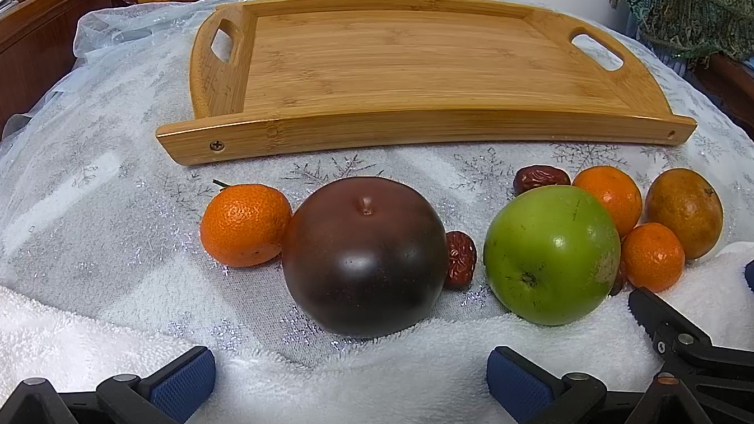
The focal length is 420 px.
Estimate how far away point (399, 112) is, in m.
0.21
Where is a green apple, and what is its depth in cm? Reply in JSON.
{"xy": [549, 253], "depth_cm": 14.1}
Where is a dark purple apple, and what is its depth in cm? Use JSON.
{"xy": [363, 256], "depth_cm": 14.1}
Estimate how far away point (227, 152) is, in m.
0.21
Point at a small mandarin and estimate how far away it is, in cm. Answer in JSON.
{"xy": [246, 224], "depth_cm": 15.9}
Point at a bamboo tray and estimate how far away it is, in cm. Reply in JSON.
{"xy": [410, 60], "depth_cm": 29.7}
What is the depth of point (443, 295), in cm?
17.6
